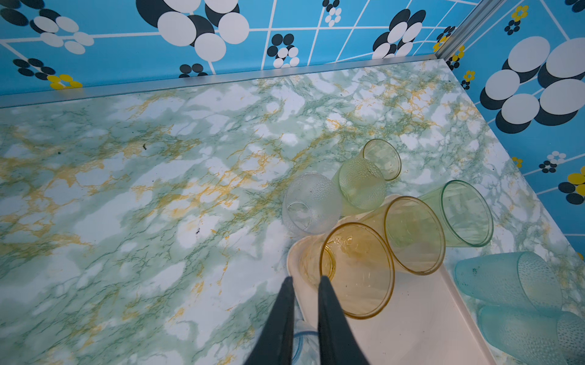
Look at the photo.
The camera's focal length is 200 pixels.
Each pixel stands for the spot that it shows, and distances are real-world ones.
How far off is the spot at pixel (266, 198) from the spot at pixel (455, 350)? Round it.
Straight-line distance, the spot at pixel (455, 350) to the spot at pixel (266, 198): 40 cm.
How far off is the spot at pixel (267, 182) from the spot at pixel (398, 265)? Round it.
Straight-line distance, the spot at pixel (398, 265) to the spot at pixel (267, 182): 23 cm.
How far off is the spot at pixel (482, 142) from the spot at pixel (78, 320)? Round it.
Straight-line distance, the spot at pixel (78, 320) to the spot at pixel (482, 142): 87 cm.
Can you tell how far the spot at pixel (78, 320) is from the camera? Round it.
The picture puts the spot at pixel (78, 320) at a depth of 24 cm.
